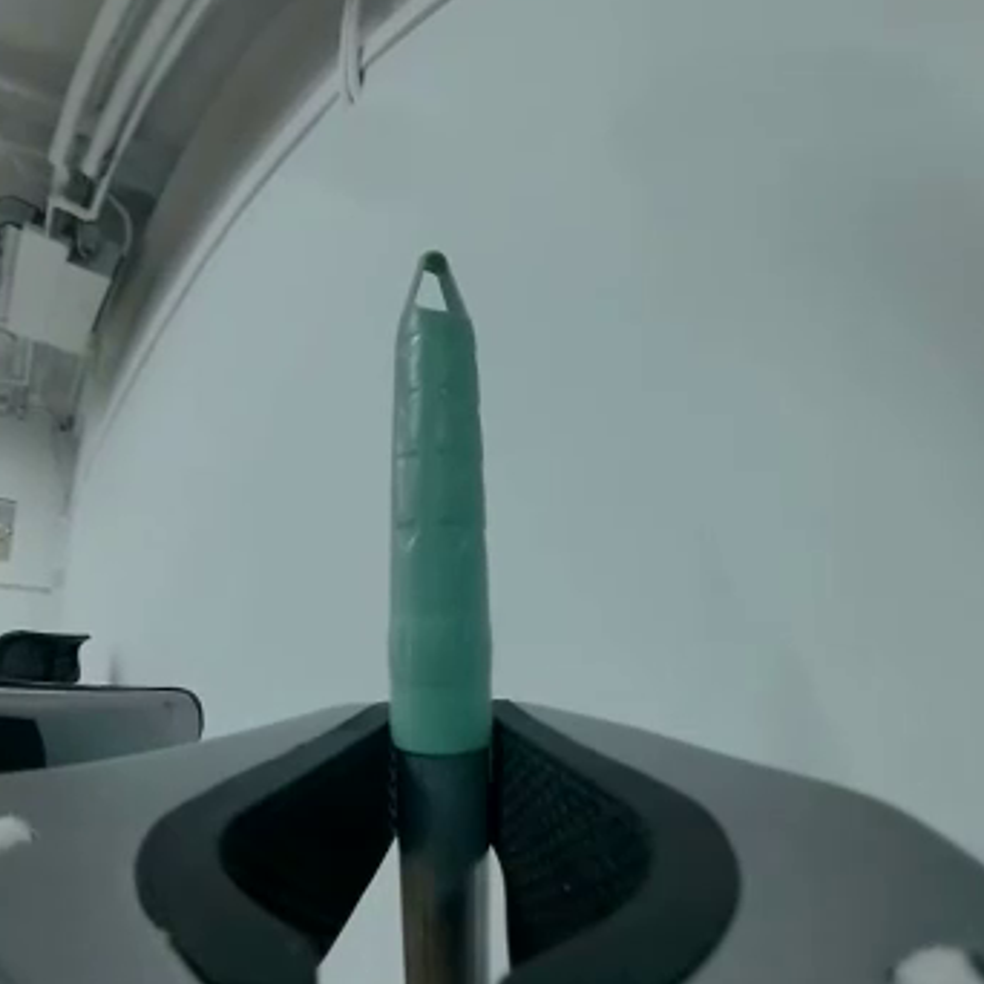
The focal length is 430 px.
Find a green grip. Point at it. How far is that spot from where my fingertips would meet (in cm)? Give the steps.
Where the fingertips would meet: at (425, 699), depth ≈ 10.7 cm
Green grip: at (441, 559), depth ≈ 9.1 cm
Forward = object depth − fingertip depth = 9.1 − 10.7 = -1.6 cm
Right of the fingertips ≈ 0.5 cm
Down from the fingertips ≈ -3.9 cm
Total distance = √(forward² + right² + down²) = √((-1.6)² + 0.5² + (-3.9)²) = 4.2 cm
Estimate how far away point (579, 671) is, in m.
0.20
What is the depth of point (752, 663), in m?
0.15
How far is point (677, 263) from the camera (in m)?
0.19
